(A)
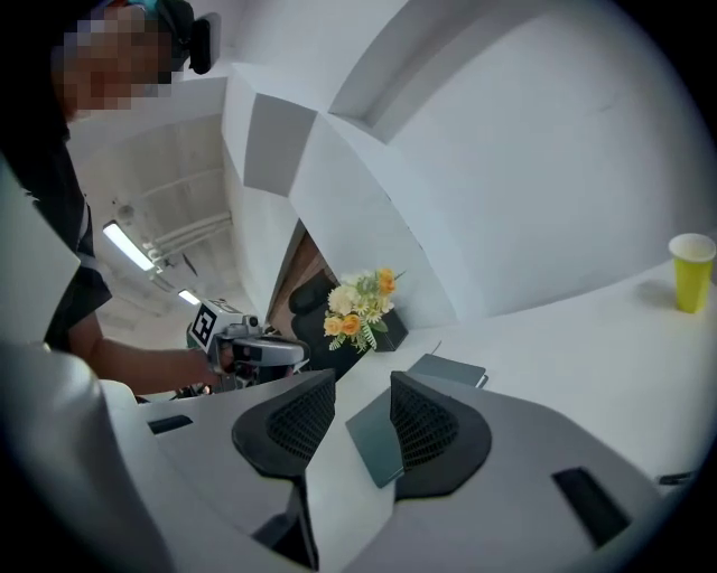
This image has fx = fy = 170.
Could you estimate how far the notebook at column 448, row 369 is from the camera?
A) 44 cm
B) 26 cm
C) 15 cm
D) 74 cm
B
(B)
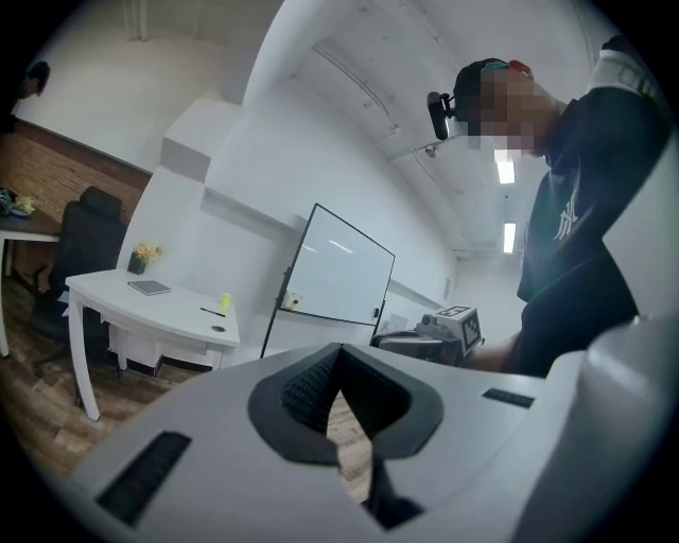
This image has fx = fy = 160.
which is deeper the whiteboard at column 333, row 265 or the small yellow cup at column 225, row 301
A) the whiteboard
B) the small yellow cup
A
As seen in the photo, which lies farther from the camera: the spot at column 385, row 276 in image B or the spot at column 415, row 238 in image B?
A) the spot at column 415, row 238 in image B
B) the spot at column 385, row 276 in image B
A
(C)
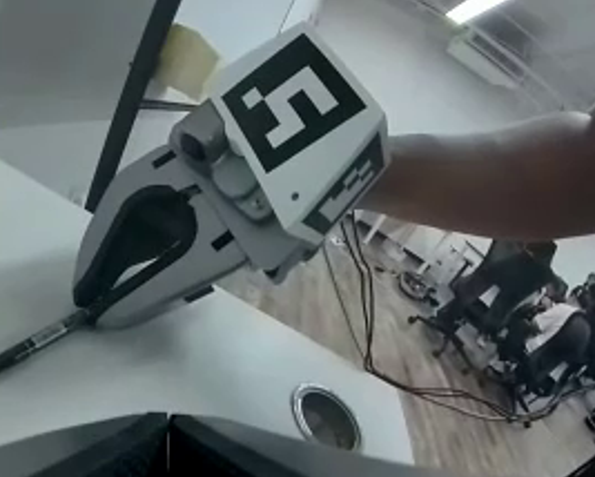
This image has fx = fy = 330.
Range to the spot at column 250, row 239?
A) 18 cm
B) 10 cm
A
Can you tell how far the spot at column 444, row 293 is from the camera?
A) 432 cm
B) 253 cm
A
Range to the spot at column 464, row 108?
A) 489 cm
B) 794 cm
A
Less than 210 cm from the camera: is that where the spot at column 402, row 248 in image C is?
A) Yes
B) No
B
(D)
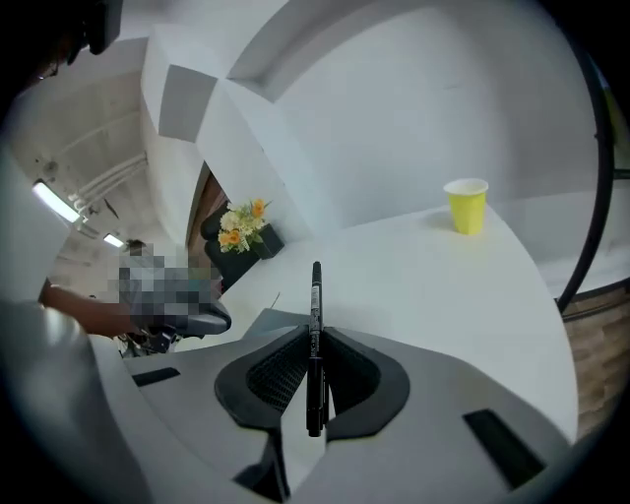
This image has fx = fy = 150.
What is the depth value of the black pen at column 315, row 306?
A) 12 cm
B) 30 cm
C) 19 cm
A
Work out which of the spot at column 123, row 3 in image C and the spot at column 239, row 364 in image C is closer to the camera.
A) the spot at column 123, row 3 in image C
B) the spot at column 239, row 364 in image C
B
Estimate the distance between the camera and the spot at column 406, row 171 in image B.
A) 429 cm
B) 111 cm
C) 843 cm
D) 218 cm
D
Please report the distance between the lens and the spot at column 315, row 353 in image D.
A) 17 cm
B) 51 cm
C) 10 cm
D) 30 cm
C
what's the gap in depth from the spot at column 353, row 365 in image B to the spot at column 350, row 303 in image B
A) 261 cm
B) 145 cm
B
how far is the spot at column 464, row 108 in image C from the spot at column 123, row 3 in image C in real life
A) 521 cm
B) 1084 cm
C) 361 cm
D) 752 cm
A
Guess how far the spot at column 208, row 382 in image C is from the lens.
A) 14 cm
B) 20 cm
B
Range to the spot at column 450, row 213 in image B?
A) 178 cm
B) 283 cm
B
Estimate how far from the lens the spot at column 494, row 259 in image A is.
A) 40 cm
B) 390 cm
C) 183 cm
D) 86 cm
A
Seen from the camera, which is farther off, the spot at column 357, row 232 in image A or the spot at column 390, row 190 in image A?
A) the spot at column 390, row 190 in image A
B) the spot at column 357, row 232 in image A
B
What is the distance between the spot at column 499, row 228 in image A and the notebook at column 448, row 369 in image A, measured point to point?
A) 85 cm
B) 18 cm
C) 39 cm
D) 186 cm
C
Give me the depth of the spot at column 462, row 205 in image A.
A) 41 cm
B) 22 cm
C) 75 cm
A
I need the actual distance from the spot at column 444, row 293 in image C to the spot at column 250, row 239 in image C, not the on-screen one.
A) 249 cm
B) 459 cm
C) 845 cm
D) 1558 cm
B
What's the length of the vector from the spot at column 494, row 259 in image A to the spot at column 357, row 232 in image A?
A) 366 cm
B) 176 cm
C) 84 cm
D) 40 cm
D
